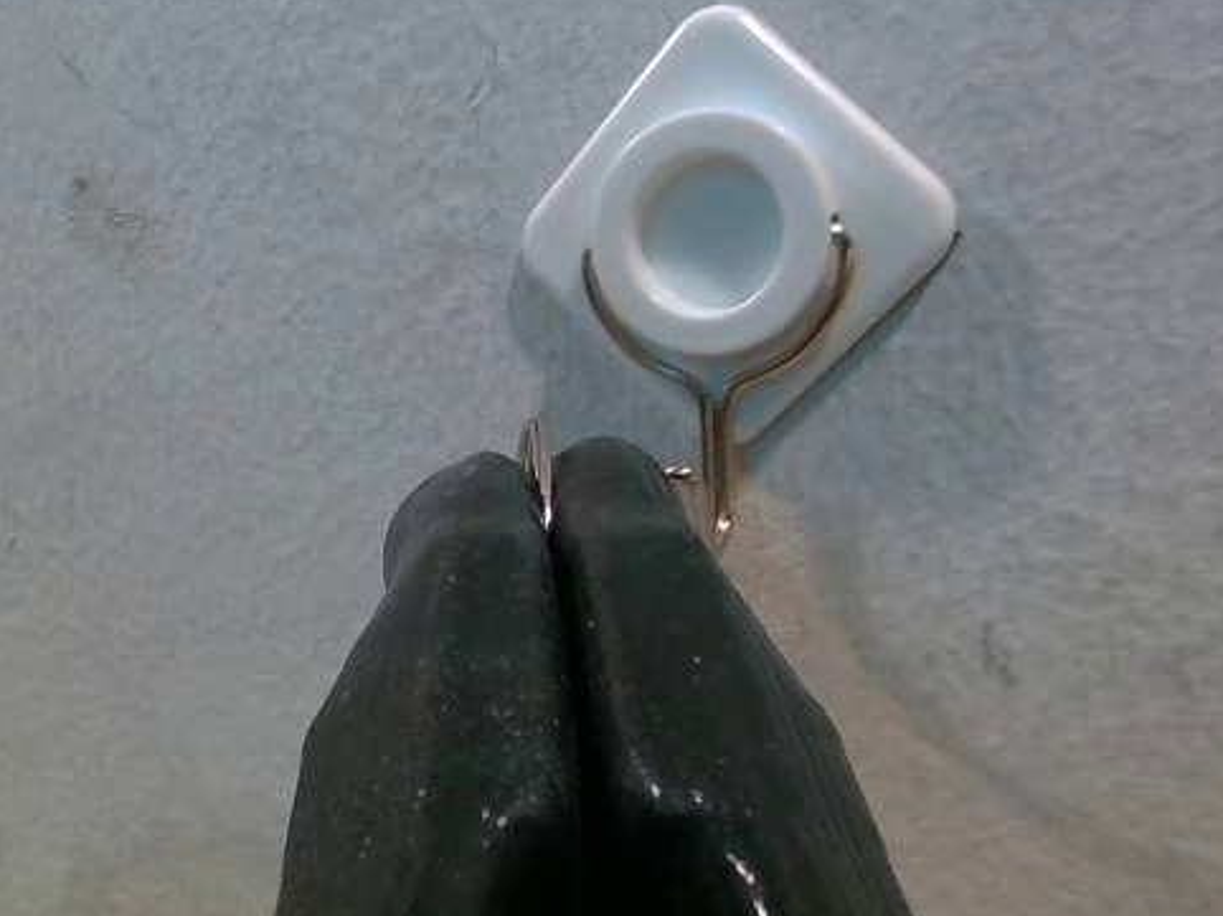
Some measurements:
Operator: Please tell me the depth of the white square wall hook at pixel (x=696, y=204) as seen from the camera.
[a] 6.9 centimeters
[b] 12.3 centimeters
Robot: b
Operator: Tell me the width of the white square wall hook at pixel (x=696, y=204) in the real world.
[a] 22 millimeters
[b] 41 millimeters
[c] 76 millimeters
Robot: b
